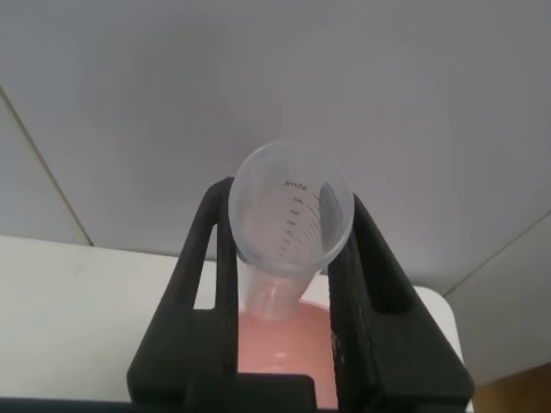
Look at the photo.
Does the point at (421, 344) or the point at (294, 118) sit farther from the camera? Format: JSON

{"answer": "point at (294, 118)"}

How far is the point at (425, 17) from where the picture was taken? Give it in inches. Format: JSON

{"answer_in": 7.2}

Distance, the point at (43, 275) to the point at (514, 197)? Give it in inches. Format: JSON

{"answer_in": 17.1}

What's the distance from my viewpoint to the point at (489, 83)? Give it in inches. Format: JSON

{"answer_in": 8.3}

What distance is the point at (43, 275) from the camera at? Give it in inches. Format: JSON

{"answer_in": 14.4}

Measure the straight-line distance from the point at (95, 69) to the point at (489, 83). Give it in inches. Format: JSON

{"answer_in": 8.7}

